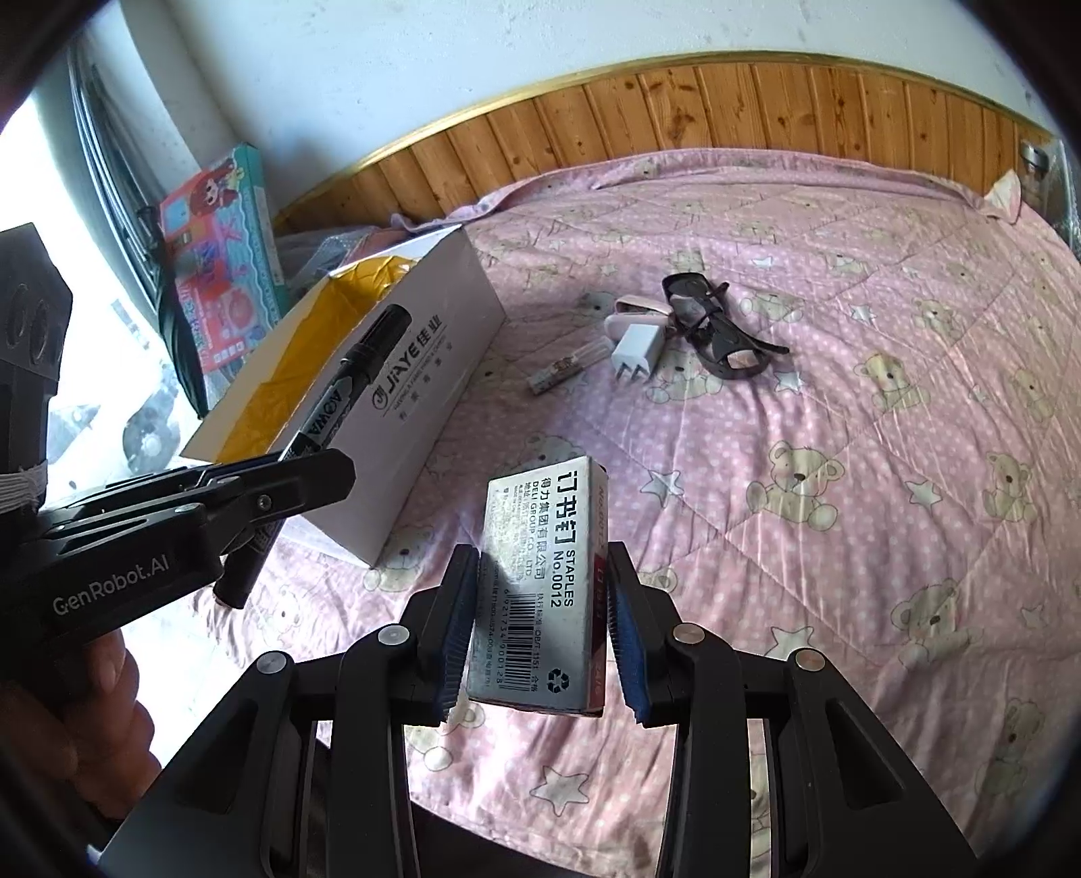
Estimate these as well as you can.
Q: does moving the staple box at (542,611) to the colourful toy box at (215,221) mean bringing it closer to the camera or farther from the camera?
A: farther
Q: The white charger stays where it is. Does the colourful toy box at (215,221) need to be moved left or right to reach it?
A: right
Q: Which is it for the white charger to reach the staple box at (542,611): farther from the camera, or closer to it?
A: closer
Q: For the colourful toy box at (215,221) to reach the white charger, which vertical direction in the image does it need to move?
A: down
Q: Is the white charger over 2 inches across? True or false?
A: false
Q: For the colourful toy box at (215,221) to end up at the staple box at (542,611), does it shift right or left?
A: right
Q: Vertical direction only, in the image: which way is the white charger from the staple box at (542,611), up or down?
A: up
